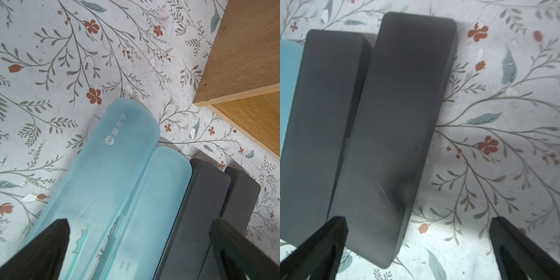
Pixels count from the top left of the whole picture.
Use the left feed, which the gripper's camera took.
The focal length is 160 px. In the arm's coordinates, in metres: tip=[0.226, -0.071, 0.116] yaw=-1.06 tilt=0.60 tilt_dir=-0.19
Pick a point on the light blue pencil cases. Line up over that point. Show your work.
Light blue pencil cases: at (115, 183)
Where the gripper would land: (109, 180)
Gap right in the picture ≈ 0.006 m
Gap up in the picture ≈ -0.006 m
Picture right, in the arm's axes = (cos(yaw), sin(yaw)) = (cos(-1.06), sin(-1.06)) = (0.489, -0.872)
Picture up, in the arm's axes = (-sin(yaw), cos(yaw)) = (0.872, 0.489)
Move = gap right * picture right + gap up * picture up = 0.006 * (0.489, -0.872) + (-0.006) * (0.872, 0.489) = (-0.002, -0.008) m
Target = tip + move = (0.226, -0.071) + (-0.002, -0.008) = (0.224, -0.079) m
Distance to move = sqrt((-0.002)^2 + (-0.008)^2) = 0.008 m
Lined up to begin with (within 0.02 m)? 0.008 < 0.02, so yes
